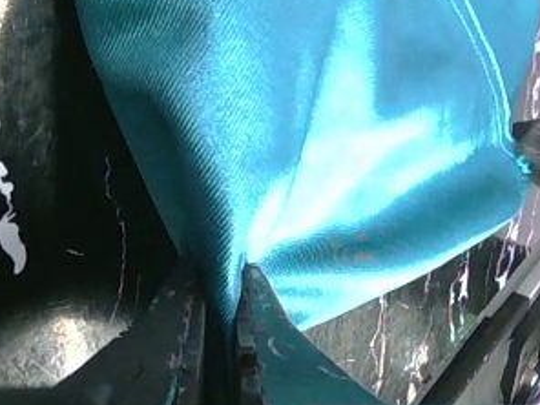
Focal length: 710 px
Depth of point (6, 398) from the viewer?
Answer:
About 0.038m.
Depth-wise, how much farther is point (254, 212) than point (15, 259)?
Answer:
Around 0.027m deeper.
What is the distance between the camera and point (88, 61)?
Answer:
About 0.121m from the camera.
